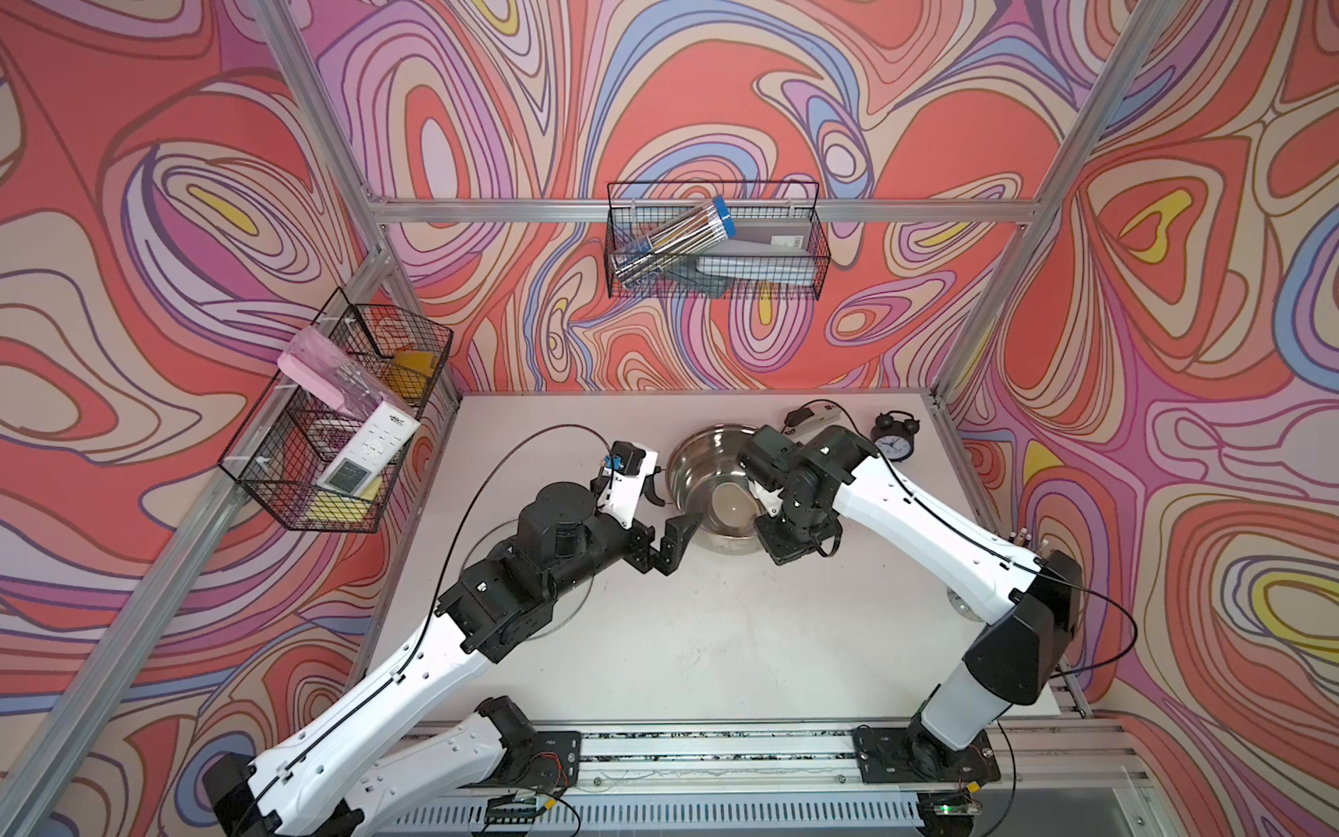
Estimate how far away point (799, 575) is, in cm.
93.7
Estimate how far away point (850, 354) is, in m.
1.192
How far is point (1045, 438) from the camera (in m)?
0.921
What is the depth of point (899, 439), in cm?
105.4
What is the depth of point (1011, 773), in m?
0.706
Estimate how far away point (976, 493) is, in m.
1.093
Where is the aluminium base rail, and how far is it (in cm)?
(1047, 777), 122.7 cm
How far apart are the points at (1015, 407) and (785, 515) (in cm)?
65.7
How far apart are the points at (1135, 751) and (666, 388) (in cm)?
104.5
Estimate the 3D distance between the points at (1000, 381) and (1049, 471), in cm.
22.0
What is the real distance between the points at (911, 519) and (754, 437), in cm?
20.5
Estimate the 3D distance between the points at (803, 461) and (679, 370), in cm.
71.6
